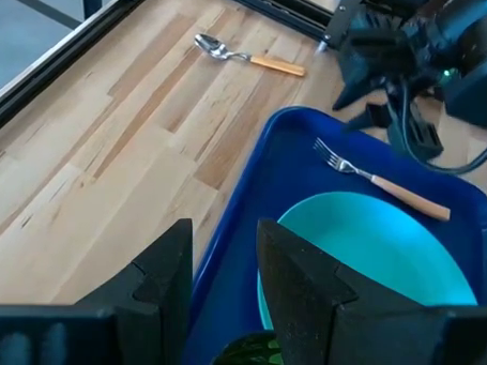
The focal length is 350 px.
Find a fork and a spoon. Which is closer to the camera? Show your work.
Fork: pixel (428, 208), depth ≈ 47.5 cm
Spoon: pixel (208, 43), depth ≈ 56.5 cm
Compare the depths: 47.5 < 56.5
Closer to the camera: fork
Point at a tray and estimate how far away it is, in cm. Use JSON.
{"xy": [286, 173], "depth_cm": 47.6}
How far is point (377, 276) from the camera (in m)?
0.415
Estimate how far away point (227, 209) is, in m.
0.413
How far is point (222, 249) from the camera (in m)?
0.399
